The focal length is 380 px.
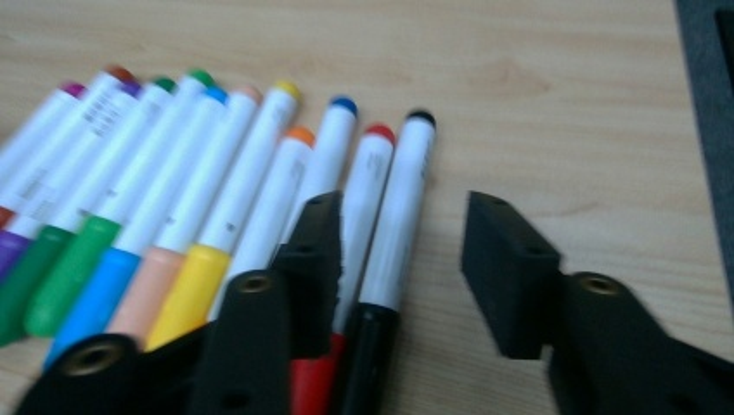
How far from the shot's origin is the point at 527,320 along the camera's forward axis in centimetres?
7.7

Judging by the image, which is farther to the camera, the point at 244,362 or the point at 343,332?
the point at 343,332

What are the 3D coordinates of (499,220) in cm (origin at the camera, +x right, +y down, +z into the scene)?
(3.0, 0.3, 8.5)

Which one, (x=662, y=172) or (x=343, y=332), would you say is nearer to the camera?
(x=343, y=332)

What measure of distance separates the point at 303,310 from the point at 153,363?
0.092 feet

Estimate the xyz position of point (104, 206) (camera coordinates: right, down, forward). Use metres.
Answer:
(-0.109, 0.000, 0.155)

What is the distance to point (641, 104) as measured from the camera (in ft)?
0.559

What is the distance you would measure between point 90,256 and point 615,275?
0.656ft

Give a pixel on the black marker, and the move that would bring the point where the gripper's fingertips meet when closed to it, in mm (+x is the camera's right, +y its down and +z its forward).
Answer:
(393, 242), offset (1, 7, 25)

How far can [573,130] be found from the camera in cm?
16.8

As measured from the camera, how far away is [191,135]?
170mm

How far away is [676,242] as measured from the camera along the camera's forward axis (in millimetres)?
141

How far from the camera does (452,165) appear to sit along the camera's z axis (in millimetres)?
166

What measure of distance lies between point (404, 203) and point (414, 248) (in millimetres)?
19

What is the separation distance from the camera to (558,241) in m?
0.146

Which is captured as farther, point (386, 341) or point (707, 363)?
point (386, 341)

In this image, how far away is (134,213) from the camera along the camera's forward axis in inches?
6.08

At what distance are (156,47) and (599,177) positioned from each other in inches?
9.72
